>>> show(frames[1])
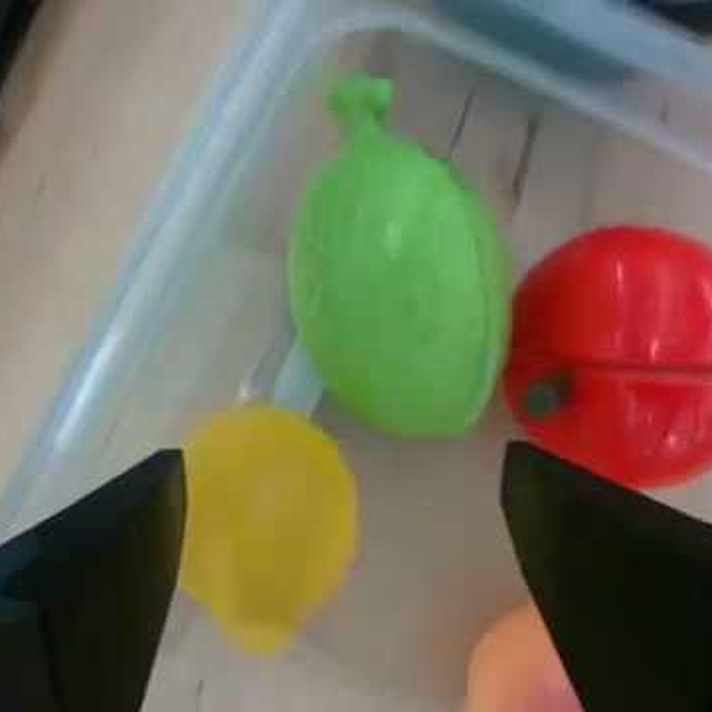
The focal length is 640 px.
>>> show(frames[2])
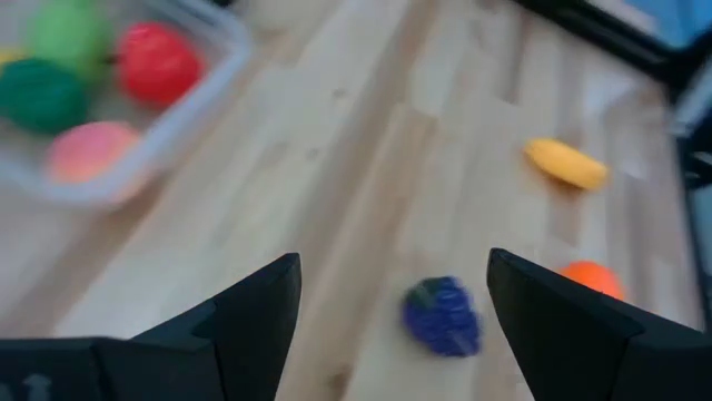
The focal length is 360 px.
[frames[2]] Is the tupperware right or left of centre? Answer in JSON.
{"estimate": "left"}
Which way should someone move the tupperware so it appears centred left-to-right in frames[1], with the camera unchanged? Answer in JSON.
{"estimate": "left"}
